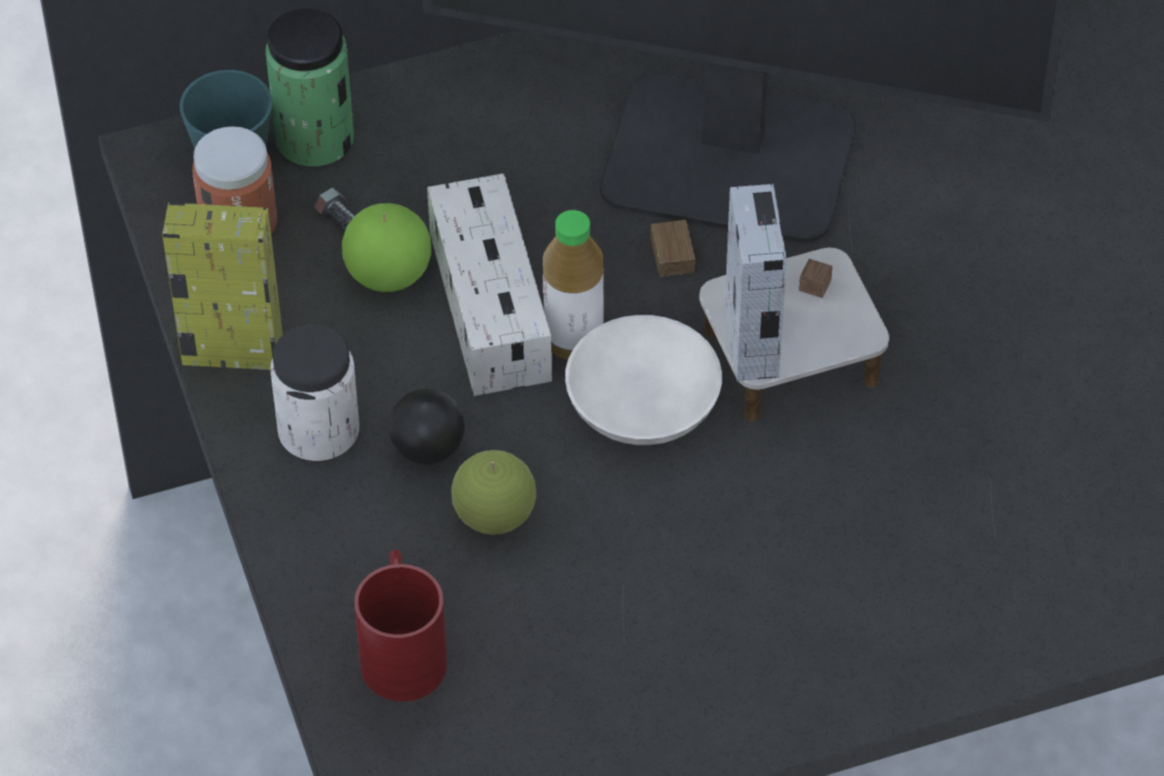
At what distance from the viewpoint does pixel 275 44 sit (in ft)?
10.639

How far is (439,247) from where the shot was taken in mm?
3236

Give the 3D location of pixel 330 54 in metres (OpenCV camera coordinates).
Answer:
(-0.230, -0.305, 3.238)

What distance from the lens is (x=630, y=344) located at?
10.481 feet

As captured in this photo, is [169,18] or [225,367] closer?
[225,367]

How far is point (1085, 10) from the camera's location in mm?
3467

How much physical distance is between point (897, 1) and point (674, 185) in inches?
12.31

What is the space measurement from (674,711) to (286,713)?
1.066 meters

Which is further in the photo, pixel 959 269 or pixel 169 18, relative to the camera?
pixel 169 18

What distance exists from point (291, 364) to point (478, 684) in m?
0.323

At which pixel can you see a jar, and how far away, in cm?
(309, 87), 325.4 cm

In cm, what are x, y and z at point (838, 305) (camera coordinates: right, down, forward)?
(22.9, -7.3, 316.6)

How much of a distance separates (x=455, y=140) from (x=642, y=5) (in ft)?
0.861

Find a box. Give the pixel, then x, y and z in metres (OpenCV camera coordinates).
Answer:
(489, 284), at (-0.083, -0.092, 3.172)

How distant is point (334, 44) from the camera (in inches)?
127.68

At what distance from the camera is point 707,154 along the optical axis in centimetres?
334.3

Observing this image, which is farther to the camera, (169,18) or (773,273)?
(169,18)

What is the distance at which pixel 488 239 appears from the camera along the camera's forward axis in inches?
126.16

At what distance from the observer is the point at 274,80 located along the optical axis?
326.8 cm
